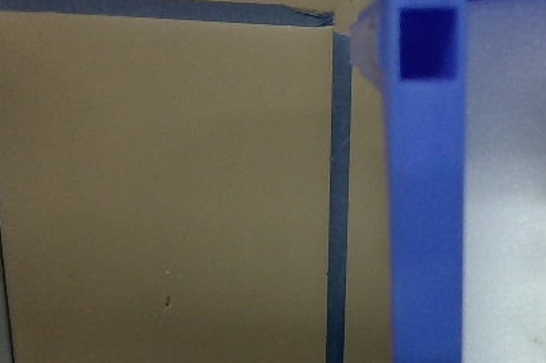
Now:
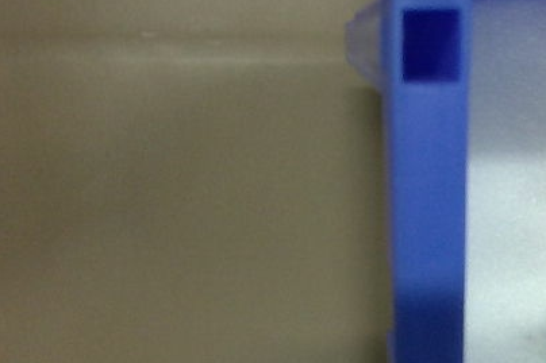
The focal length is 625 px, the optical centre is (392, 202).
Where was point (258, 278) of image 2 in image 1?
out of view
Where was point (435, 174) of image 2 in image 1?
moved
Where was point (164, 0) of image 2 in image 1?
out of view
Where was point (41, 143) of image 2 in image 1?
out of view
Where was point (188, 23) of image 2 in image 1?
out of view
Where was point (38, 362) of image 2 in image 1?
out of view
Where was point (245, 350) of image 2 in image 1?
out of view
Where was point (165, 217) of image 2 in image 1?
out of view
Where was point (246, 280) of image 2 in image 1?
out of view
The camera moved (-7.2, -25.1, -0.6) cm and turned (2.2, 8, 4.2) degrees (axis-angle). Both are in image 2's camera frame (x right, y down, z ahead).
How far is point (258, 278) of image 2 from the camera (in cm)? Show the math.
Match in image 1: out of view, so can't triangulate
Estimated depth ≈ 27.9 cm
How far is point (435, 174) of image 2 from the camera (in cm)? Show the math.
Match in image 1: it moved, so can't triangulate
Estimated depth ≈ 9.9 cm
